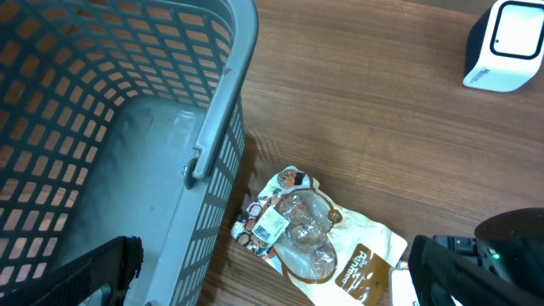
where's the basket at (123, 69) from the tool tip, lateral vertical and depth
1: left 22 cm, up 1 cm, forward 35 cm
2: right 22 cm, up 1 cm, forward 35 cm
1: left 22 cm, up 1 cm, forward 35 cm
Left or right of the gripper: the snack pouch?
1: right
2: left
1: right
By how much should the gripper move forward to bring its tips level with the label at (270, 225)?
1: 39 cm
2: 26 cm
2: 26 cm
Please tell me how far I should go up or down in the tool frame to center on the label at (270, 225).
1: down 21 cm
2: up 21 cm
1: down 21 cm
